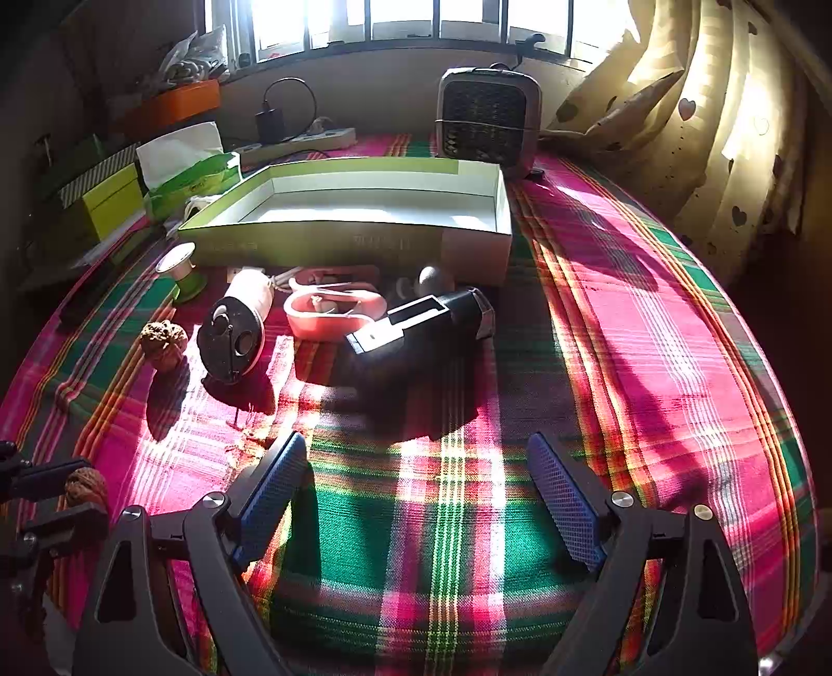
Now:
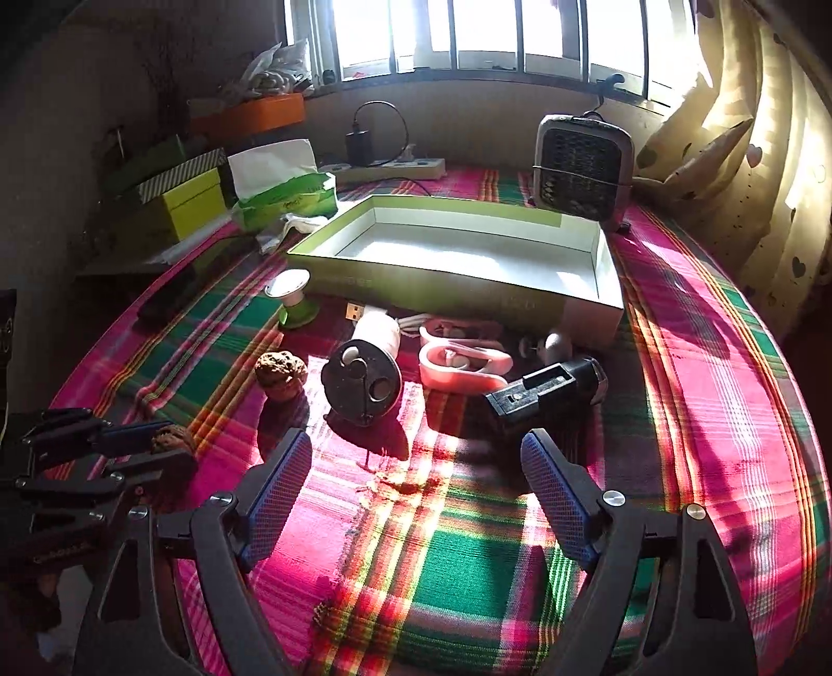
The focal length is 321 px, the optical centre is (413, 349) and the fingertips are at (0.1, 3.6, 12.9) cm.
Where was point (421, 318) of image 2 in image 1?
[295, 270]
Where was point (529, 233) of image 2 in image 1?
[428, 183]
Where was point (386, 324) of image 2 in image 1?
[258, 280]
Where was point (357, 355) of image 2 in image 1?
[223, 312]
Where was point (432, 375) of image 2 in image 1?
[300, 324]
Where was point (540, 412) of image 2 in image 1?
[407, 348]
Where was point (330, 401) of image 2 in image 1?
[204, 363]
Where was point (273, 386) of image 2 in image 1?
[152, 355]
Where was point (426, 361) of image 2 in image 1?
[290, 309]
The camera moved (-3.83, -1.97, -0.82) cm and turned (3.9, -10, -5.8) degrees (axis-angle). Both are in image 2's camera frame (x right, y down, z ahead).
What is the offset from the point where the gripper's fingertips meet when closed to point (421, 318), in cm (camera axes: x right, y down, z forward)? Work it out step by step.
Match in image 1: (295, 270)
Lens distortion: too large to triangulate
Depth ~ 19.8 cm
Right of the camera = (x - centre x) * depth / focal length = (421 - 413) * 19.8 / 321 = 0.5 cm
Down from the camera = (y - centre y) * depth / focal length = (318 - 349) * 19.8 / 321 = -1.9 cm
From the fingertips = (right, down, depth) - fingertips = (0.5, -1.9, 19.8) - (0.1, 3.6, 12.9) = (0.4, -5.5, 6.9) cm
Is that point where the fingertips would close? no
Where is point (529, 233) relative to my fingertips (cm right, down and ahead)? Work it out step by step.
Match in image 1: (428, 183)
Lens distortion: too large to triangulate
Depth ~ 28.7 cm
Right of the camera ~ 11.5 cm
Down from the camera ~ -11.4 cm
From the fingertips = (right, down, depth) - fingertips = (11.5, -11.4, 28.7) - (0.1, 3.6, 12.9) = (11.4, -15.0, 15.8) cm
Is that point where the fingertips would close? no
